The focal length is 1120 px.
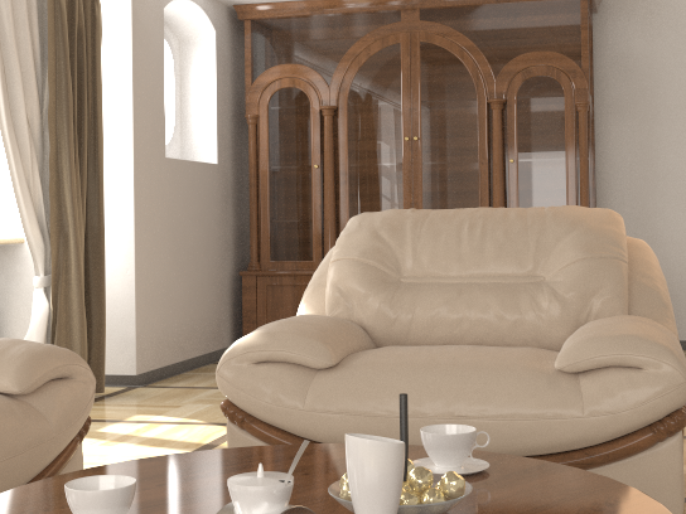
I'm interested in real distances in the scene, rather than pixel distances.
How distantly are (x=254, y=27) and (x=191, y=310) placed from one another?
195 cm

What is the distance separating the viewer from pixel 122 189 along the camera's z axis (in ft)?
19.7

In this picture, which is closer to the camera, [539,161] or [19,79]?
[19,79]

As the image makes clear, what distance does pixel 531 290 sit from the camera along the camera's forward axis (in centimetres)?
350

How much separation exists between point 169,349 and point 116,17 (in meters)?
1.89

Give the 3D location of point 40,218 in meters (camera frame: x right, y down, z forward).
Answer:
(-1.45, -0.19, 5.42)

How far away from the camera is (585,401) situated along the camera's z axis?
115 inches

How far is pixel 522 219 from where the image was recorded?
3658mm

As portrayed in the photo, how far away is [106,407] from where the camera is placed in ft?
17.5

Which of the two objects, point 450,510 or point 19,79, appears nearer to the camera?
point 450,510

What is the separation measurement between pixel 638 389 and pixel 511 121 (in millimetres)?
4199

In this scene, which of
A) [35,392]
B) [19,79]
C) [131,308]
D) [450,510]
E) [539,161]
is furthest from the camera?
[539,161]

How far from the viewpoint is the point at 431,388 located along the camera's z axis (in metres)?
3.02

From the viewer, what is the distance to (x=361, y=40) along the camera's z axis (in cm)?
711

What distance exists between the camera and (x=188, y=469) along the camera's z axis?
6.99ft

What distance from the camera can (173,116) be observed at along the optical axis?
278 inches

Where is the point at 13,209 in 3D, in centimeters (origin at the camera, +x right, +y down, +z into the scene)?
(-178, -26, 607)

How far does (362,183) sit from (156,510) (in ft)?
17.8

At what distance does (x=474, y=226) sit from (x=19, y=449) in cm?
167

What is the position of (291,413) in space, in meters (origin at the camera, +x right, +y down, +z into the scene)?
(-0.14, 0.43, 3.11)

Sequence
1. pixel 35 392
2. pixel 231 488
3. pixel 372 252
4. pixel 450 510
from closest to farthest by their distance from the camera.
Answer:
pixel 231 488 → pixel 450 510 → pixel 35 392 → pixel 372 252

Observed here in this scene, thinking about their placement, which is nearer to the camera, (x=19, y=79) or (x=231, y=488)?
(x=231, y=488)

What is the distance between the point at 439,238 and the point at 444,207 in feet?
11.1
